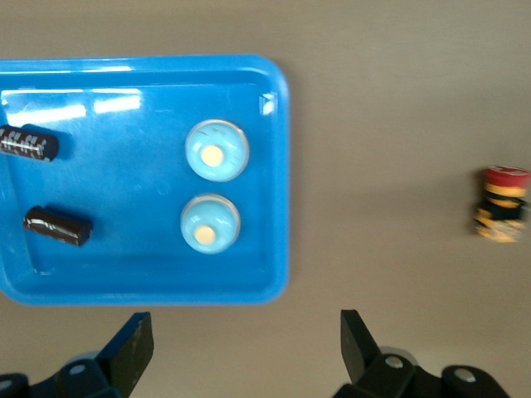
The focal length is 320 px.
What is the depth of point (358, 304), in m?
0.402
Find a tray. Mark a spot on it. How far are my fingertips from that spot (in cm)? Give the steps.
Where the fingertips would meet: pixel (246, 317), depth ≈ 16.4 cm
Tray: pixel (122, 115), depth ≈ 33.9 cm
Forward = object depth − fingertip depth = 33.9 − 16.4 = 17.5 cm
Right of the fingertips ≈ -14.3 cm
Down from the fingertips ≈ -15.0 cm
Total distance = √(forward² + right² + down²) = √(17.5² + (-14.3)² + (-15.0)²) = 27.1 cm
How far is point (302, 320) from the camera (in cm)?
41.0
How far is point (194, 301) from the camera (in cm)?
36.8
